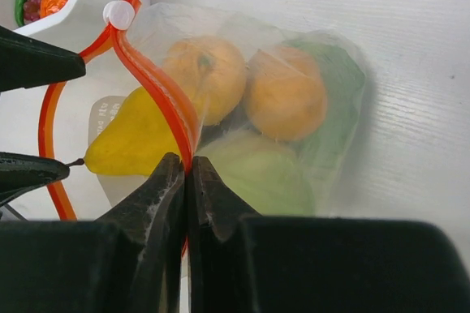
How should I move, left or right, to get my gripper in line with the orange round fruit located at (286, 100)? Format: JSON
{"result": "right"}
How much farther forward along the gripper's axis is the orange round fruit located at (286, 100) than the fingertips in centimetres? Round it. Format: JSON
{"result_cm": 12}
